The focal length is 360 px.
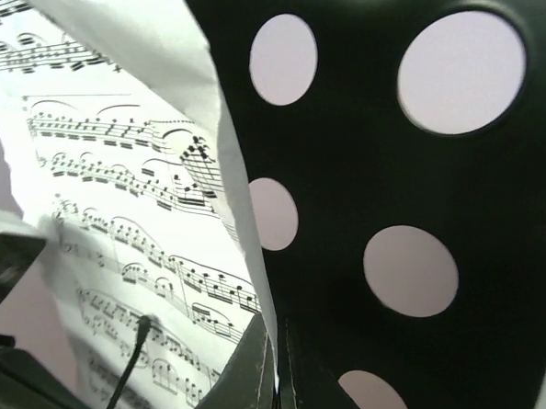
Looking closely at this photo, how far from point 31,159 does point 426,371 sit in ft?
0.622

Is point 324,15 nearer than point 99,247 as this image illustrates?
Yes

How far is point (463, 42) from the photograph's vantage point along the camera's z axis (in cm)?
6.6

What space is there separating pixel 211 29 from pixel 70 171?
0.103 meters

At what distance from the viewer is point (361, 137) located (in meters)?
0.084

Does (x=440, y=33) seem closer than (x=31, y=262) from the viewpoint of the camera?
Yes

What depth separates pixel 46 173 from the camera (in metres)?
0.175

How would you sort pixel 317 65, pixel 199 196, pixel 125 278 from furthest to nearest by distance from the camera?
pixel 125 278 → pixel 199 196 → pixel 317 65

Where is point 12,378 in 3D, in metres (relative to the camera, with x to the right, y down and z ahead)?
(-0.111, 0.074, 0.153)

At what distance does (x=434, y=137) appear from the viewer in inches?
2.92

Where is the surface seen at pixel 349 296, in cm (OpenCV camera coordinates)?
(2.0, 2.4, 9.5)

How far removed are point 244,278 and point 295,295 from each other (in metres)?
0.025

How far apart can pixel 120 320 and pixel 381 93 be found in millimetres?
173

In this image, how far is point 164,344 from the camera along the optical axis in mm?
167

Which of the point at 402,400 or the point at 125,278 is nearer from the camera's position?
the point at 402,400

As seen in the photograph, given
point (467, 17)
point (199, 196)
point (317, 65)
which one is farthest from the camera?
point (199, 196)

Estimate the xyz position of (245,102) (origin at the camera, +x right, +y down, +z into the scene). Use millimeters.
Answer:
(-8, -29, 101)

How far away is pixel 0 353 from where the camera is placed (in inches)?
6.32

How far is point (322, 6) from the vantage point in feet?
0.267

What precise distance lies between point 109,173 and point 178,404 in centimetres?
11.2

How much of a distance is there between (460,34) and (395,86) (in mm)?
15

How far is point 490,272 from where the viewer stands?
0.074 meters

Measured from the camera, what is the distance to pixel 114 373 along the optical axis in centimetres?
20.1
